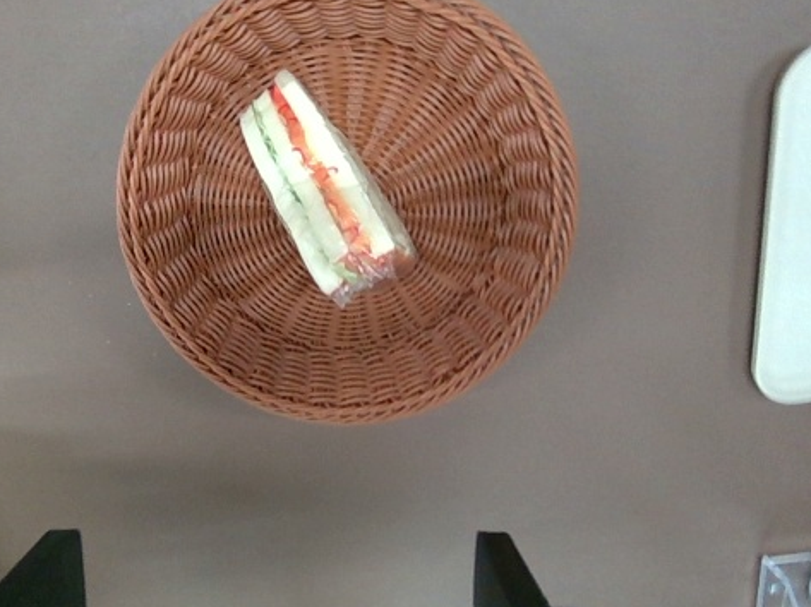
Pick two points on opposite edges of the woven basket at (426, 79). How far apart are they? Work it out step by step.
Real size ≈ 28.7 cm
Edges: (119, 192), (575, 192)
Size in the image = 575 − 119 = 456 px
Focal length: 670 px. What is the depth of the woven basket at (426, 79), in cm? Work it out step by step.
Distance from the camera = focal length × real size ÷ size in the image = 670 × 28.7 ÷ 456 = 42.2 cm
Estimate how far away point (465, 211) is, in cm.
45.9
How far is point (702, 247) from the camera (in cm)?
48.6
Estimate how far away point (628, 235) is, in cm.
48.3
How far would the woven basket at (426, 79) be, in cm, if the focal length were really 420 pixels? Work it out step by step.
Distance from the camera = focal length × real size ÷ size in the image = 420 × 28.7 ÷ 456 = 26.4 cm
